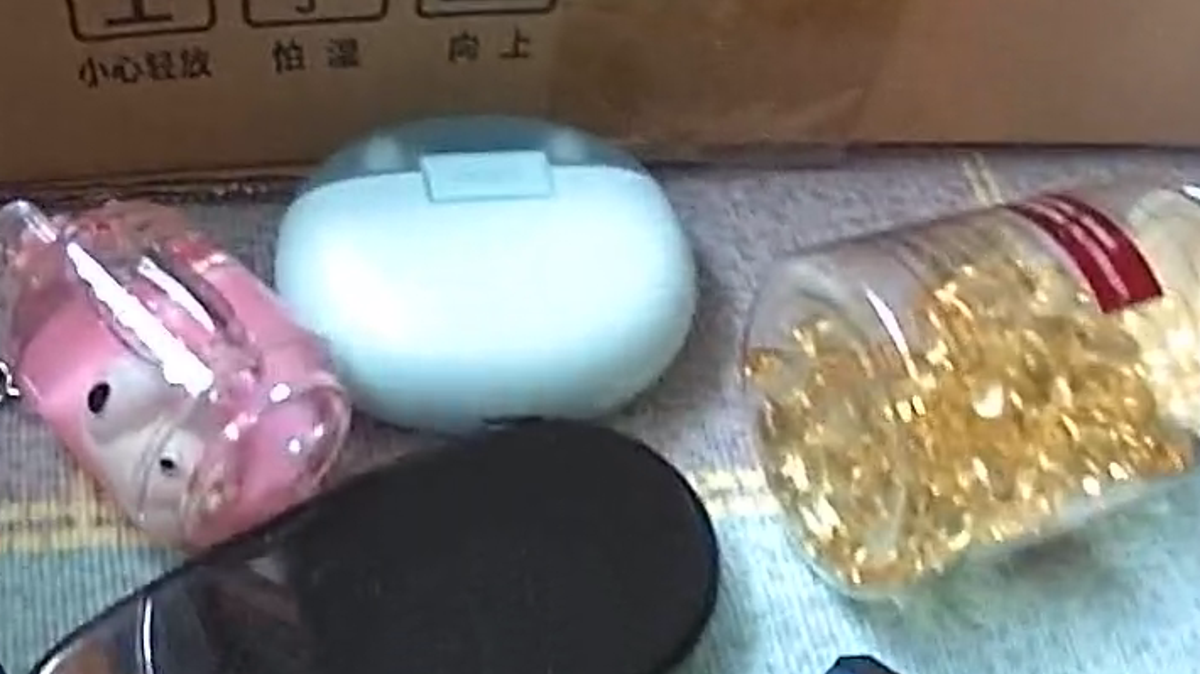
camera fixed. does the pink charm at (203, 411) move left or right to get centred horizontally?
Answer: right
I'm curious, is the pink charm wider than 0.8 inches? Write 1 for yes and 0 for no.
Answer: 1
